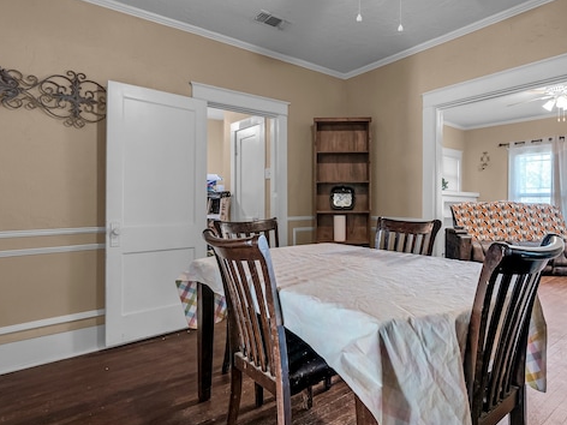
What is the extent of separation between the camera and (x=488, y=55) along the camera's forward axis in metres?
2.79

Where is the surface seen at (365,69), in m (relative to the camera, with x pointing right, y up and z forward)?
(0.91, 1.58, 3.87)

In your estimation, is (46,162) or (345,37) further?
(345,37)

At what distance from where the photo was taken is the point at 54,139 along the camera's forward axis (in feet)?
8.64

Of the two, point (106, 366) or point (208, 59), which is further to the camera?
point (208, 59)

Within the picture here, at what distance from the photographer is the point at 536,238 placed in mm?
5094

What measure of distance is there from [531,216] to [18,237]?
20.1 ft

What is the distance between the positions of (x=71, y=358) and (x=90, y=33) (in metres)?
2.32

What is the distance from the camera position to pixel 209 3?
271 centimetres

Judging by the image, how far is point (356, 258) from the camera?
1925 mm

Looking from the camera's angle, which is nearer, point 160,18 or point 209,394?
point 209,394

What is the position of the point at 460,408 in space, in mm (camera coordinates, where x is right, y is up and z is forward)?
(460, -506, 928)

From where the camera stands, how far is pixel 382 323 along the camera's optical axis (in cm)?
94

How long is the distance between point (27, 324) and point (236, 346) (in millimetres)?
1748

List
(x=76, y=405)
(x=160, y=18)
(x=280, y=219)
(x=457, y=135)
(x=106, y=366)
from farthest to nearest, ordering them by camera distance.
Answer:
1. (x=457, y=135)
2. (x=280, y=219)
3. (x=160, y=18)
4. (x=106, y=366)
5. (x=76, y=405)

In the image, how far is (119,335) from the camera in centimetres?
277

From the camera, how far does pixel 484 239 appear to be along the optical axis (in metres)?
5.11

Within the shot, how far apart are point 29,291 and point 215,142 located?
4.16 meters

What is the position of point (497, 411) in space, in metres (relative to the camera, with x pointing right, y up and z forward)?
(0.69, -0.64, 1.15)

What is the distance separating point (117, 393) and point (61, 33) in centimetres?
240

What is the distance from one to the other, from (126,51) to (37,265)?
66.9 inches

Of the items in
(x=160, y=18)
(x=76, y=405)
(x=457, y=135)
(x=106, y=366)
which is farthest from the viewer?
(x=457, y=135)

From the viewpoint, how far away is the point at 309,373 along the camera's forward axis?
1365mm
